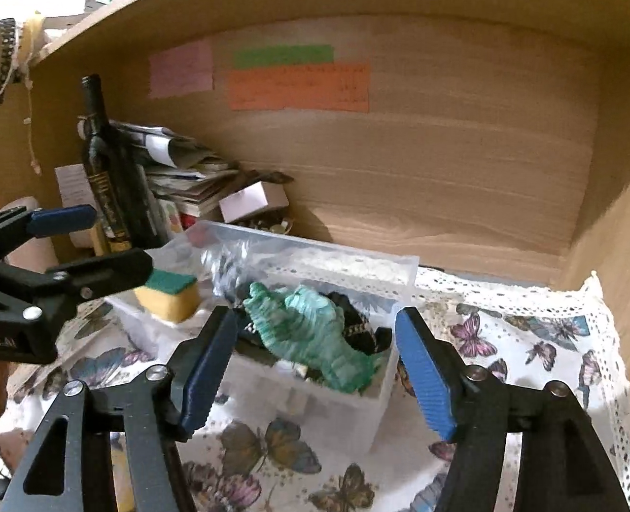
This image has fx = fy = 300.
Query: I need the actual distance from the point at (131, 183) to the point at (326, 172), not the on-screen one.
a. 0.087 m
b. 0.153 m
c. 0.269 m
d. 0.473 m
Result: c
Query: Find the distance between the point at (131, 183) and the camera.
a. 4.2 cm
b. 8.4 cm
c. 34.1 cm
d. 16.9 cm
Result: c
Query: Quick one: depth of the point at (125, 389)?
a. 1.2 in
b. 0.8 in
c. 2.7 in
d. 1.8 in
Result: c
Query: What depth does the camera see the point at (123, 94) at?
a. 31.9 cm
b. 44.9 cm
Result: b
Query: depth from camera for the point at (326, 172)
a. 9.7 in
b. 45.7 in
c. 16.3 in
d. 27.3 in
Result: c
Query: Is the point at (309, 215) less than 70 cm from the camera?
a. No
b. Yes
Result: b
